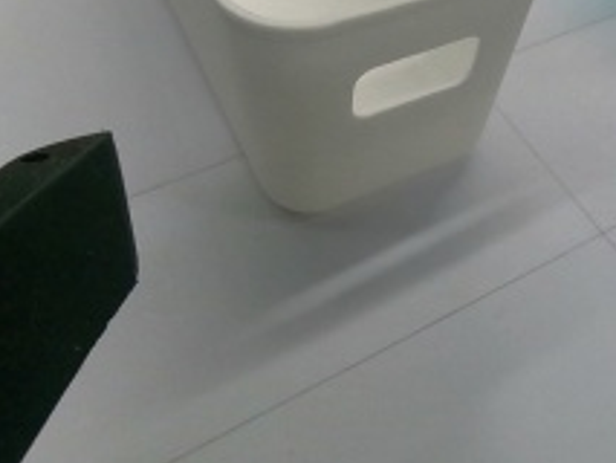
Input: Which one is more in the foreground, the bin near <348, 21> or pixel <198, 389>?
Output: The nearer one is the bin near <348, 21>.
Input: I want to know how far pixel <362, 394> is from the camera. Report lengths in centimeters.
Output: Roughly 19.5 centimeters from the viewpoint.
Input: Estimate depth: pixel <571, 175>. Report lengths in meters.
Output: Somewhere near 0.233 meters.
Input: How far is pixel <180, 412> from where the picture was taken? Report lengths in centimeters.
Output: That's 19.6 centimeters.
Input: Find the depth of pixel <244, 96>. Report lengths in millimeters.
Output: Depth: 181 millimeters.
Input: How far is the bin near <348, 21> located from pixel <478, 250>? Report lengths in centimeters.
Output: Around 10.5 centimeters, point to point.
